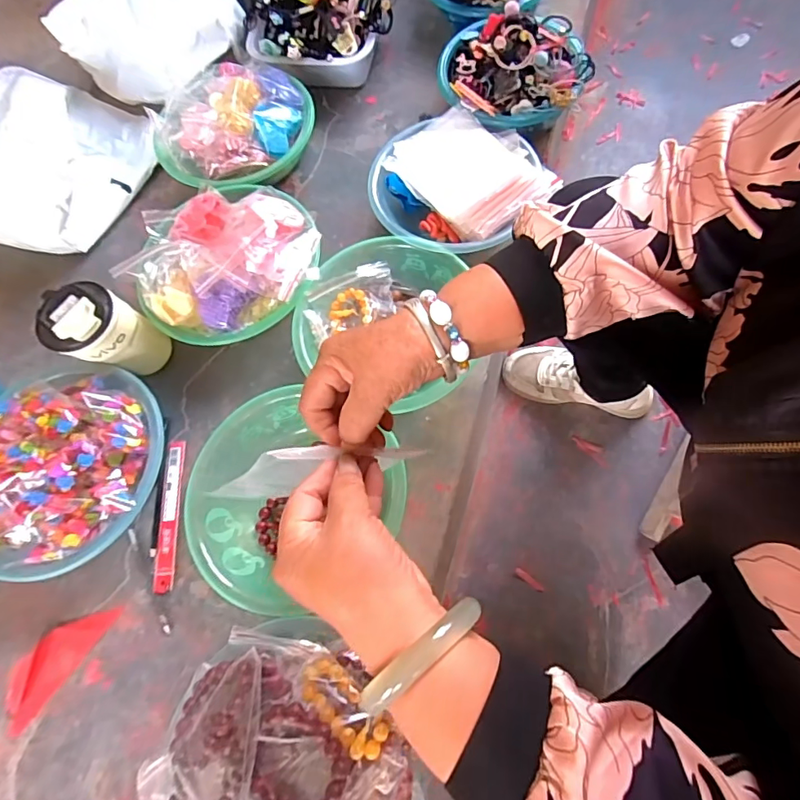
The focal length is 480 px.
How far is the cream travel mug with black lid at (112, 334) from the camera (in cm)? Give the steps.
Edge pixels: (37, 308), (173, 350)
Physical size: about 17.6 cm
Size in pixels = sqrt((173 - 37)^2 + (350 - 308)^2) = 142 px
Depth = focal length * physical size / size in pixels = 480 * 17.6 / 142 = 59.5 cm
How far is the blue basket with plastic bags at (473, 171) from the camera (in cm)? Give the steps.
Edge pixels: (503, 134), (402, 236)
Physical size: about 20.5 cm
Size in pixels = sqrt((503 - 402)^2 + (236 - 134)^2) = 144 px
Depth = focal length * physical size / size in pixels = 480 * 20.5 / 144 = 68.3 cm
